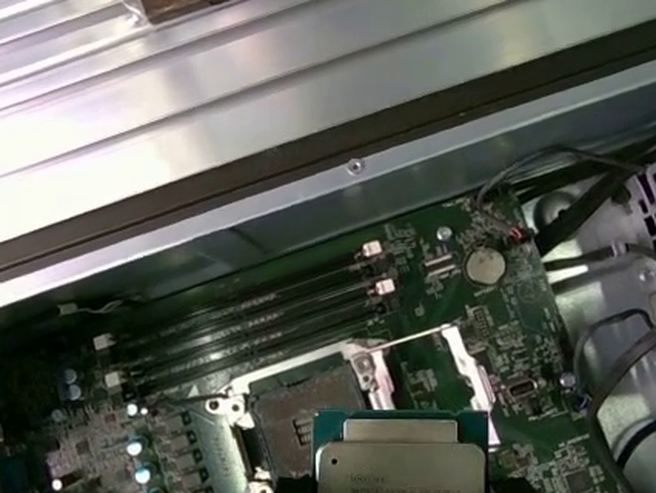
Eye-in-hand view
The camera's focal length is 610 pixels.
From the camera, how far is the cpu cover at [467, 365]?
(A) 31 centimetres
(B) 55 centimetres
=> A
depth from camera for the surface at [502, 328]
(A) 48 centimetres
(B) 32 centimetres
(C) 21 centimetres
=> B
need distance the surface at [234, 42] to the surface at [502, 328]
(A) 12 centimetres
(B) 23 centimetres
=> B
